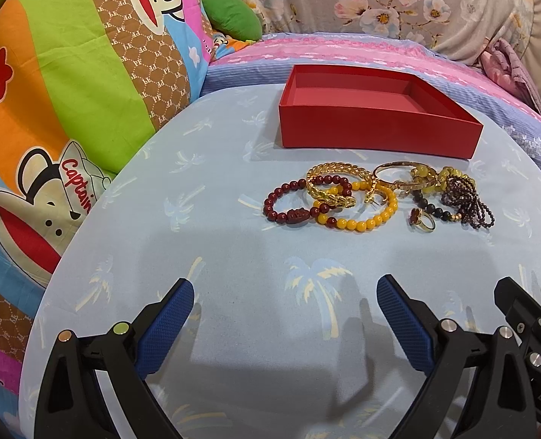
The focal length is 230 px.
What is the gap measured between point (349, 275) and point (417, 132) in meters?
0.174

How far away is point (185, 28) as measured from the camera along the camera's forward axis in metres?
0.369

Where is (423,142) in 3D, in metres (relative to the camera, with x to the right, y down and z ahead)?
(0.165, -0.083, 0.203)

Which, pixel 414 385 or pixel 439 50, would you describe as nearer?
pixel 414 385

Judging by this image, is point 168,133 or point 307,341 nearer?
point 307,341

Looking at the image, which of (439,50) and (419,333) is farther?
(439,50)

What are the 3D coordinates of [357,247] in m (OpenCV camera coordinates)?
(0.059, 0.020, 0.151)

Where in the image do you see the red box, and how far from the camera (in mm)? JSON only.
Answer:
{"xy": [378, 132], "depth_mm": 208}

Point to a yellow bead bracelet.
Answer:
(363, 217)

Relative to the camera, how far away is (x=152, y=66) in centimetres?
30.0

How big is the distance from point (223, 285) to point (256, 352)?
0.049 meters

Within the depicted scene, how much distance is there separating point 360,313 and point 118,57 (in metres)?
0.434

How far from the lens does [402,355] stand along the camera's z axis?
0.098 metres

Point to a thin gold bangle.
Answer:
[395, 173]

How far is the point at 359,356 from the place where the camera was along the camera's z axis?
0.104m

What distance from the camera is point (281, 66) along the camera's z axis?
0.445 m

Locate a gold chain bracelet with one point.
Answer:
(336, 186)

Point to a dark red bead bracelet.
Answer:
(300, 207)

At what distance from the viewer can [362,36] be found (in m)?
0.836

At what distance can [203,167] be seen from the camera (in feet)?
0.774

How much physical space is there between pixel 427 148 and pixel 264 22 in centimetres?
117.3

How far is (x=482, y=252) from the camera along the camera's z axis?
12.7 cm
